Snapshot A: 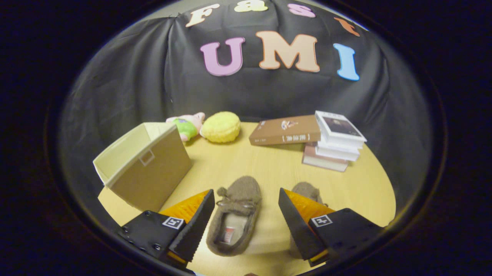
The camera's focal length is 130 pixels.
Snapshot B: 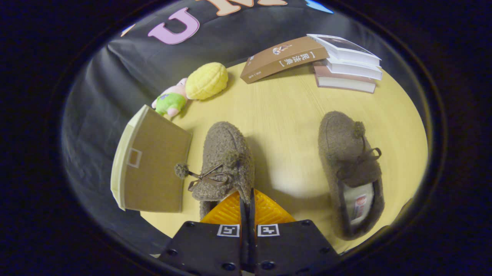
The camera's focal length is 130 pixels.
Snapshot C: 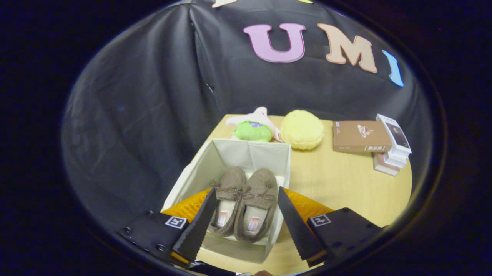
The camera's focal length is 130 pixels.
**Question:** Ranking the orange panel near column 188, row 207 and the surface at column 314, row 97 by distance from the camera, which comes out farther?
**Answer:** The surface at column 314, row 97.

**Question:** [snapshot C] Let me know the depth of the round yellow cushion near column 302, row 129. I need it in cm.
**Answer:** 39.3 cm.

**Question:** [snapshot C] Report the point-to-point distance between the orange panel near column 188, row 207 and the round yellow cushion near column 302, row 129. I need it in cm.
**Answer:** 40.1 cm.

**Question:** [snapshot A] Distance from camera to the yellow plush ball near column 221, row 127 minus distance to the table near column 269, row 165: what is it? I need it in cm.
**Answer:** 7.2 cm.

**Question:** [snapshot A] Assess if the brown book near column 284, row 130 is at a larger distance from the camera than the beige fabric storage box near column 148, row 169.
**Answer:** Yes.

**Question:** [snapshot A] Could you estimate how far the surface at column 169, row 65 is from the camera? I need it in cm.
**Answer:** 62.7 cm.

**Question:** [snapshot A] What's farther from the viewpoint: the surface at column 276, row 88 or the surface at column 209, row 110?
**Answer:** The surface at column 209, row 110.

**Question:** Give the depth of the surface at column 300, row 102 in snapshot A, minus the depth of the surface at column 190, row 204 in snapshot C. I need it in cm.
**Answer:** 57.5 cm.

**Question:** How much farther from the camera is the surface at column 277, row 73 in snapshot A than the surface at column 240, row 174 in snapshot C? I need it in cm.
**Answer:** 27.6 cm.

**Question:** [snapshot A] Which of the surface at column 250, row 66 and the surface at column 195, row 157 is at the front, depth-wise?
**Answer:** The surface at column 195, row 157.

